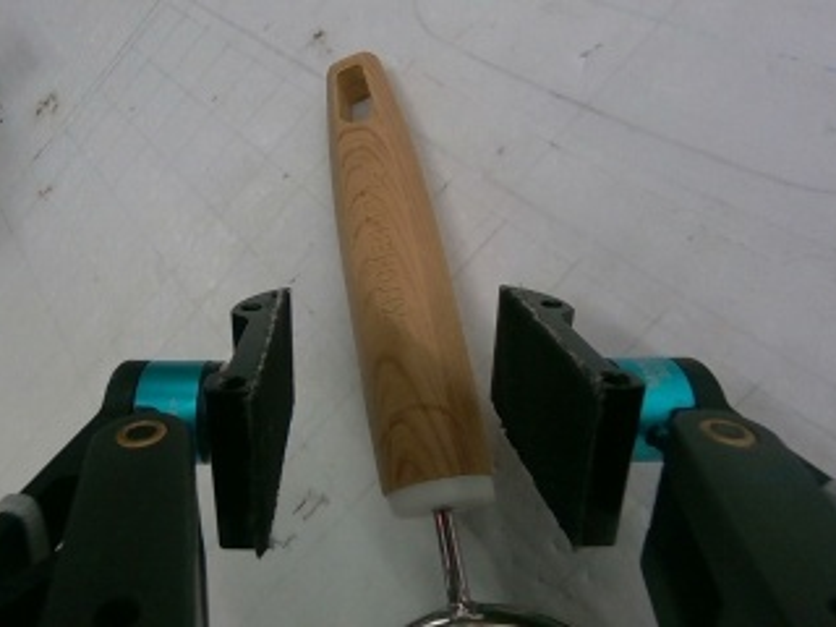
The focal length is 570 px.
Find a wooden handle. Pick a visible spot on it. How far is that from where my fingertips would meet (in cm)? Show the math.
Where the fingertips would meet: pixel (381, 346), depth ≈ 11.2 cm
Wooden handle: pixel (416, 372), depth ≈ 11.0 cm
Ahead = object depth - fingertip depth = 11.0 - 11.2 = -0.2 cm
Right of the fingertips ≈ 0.7 cm
Down from the fingertips ≈ 0.5 cm
Total distance = √(ahead² + right² + down²) = √((-0.2)² + 0.7² + 0.5²) = 0.9 cm
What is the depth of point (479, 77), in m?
0.147
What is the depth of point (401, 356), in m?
0.112
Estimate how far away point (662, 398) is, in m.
0.072
